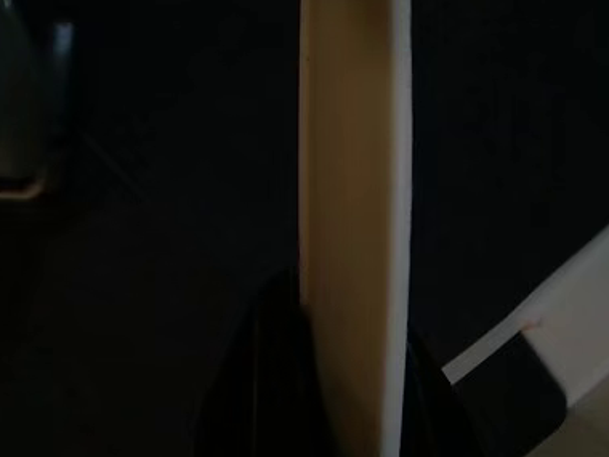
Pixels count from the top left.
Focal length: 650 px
Prompt: Please identify which of the spot at pixel column 125, row 233 and the spot at pixel column 311, row 305 is nearest the camera.
Response: spot at pixel column 311, row 305

Prompt: Estimate the true distance between the spot at pixel column 550, row 276 and the spot at pixel column 311, row 305. Measure in cm. Number only.
Response: 70.3

Prompt: Distance between the spot at pixel column 125, row 233 and the spot at pixel column 393, row 111 please
Measure in cm. Number only.
Response: 50.8

Prompt: Which would the camera see as farther away: the spot at pixel column 393, row 111 or the spot at pixel column 173, row 164?
Response: spot at pixel column 173, row 164

